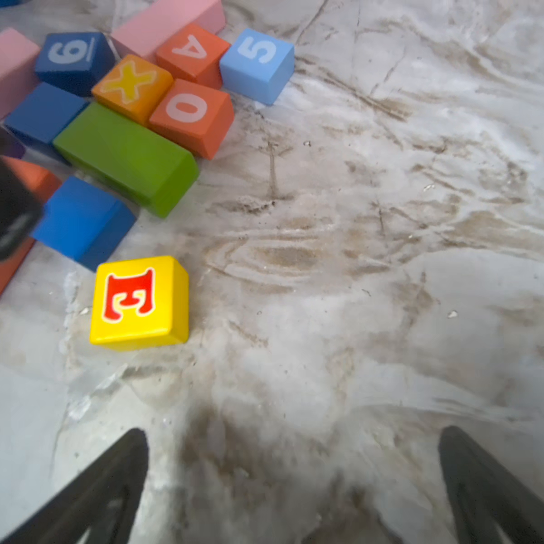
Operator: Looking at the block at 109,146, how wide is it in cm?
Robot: To fit around the block at 109,146, the fingers should spread 3.0 centimeters.
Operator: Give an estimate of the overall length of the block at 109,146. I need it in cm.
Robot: Along its longest axis, the block at 109,146 measures 6.1 centimeters.
